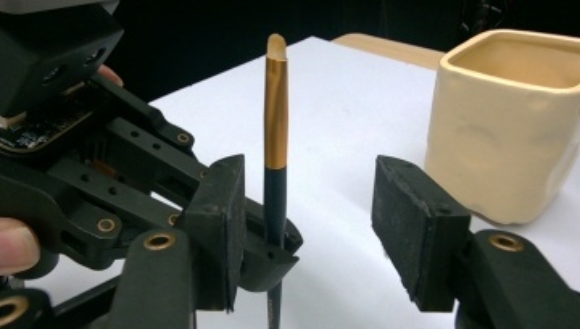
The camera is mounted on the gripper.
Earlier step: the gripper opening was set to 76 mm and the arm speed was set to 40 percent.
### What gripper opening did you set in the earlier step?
The gripper opening was set to 76 mm.

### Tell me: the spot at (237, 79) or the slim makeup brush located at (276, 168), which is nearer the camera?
the slim makeup brush located at (276, 168)

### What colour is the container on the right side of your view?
It is a pale cream or beige colour.

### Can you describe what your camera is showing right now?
A slim brush with a gold and dark body stands upright near open black gripper jaws, with another black mechanical gripper on the left and a cream-coloured container on the right, over a white surface.

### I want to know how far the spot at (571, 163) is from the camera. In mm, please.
approx. 239 millimeters

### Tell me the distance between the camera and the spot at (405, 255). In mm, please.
approx. 83 millimeters

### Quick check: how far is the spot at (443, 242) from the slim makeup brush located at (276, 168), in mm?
approx. 53 millimeters

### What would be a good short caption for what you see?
Handing over a slim brush between two grippers beside a square-mouthed pot.

